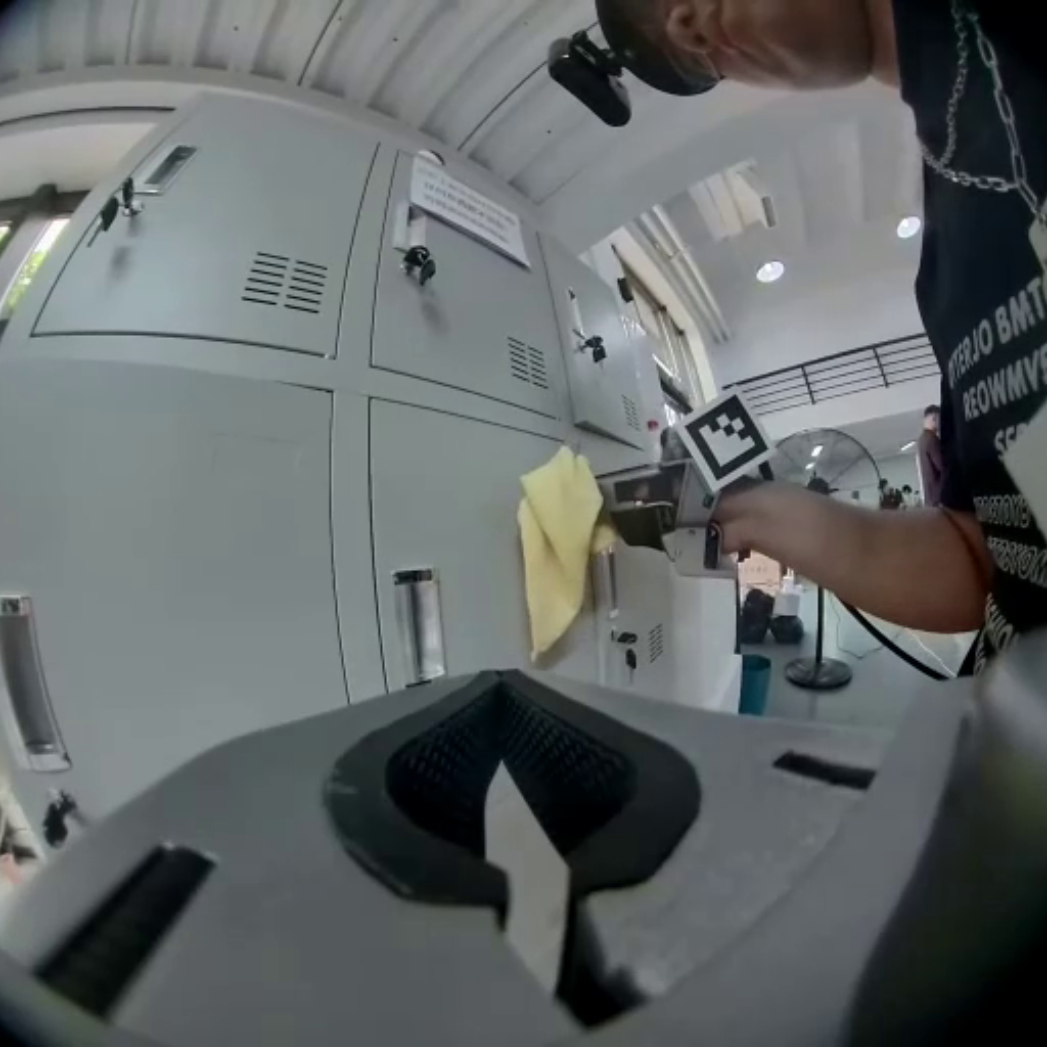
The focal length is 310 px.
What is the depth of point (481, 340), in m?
0.337
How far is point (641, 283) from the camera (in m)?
3.656
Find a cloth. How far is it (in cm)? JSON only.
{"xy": [555, 540], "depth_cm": 27.8}
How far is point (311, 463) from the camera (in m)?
0.210
